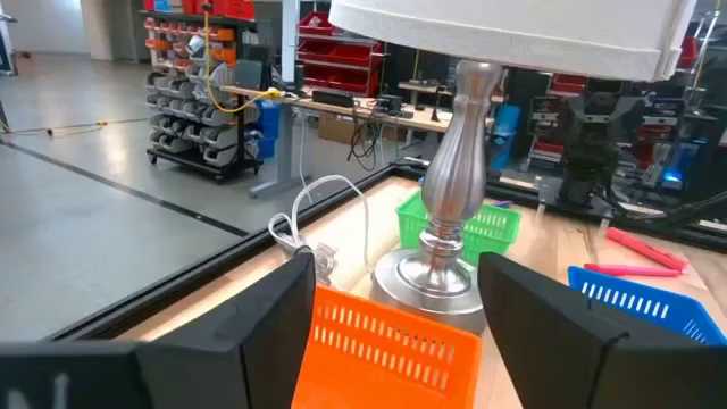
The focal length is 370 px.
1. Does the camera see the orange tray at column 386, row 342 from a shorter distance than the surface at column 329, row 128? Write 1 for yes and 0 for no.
1
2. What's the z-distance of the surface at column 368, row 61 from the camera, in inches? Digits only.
183.3
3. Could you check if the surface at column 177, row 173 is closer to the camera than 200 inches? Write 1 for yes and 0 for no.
1
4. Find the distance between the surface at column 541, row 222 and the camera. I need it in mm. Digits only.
652
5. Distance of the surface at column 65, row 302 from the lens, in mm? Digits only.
1382
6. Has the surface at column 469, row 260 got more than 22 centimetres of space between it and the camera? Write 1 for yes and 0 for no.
1
